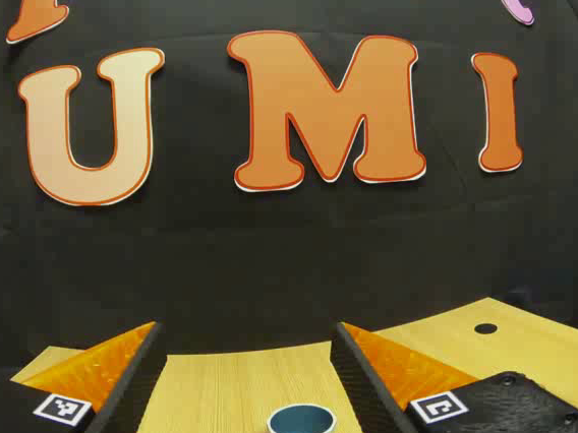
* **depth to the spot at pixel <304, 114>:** 62.0 centimeters
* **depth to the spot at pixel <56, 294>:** 59.3 centimeters
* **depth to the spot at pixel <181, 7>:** 55.0 centimeters
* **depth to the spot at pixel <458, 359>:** 56.1 centimeters
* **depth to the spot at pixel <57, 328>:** 60.4 centimeters
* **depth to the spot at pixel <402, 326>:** 74.0 centimeters
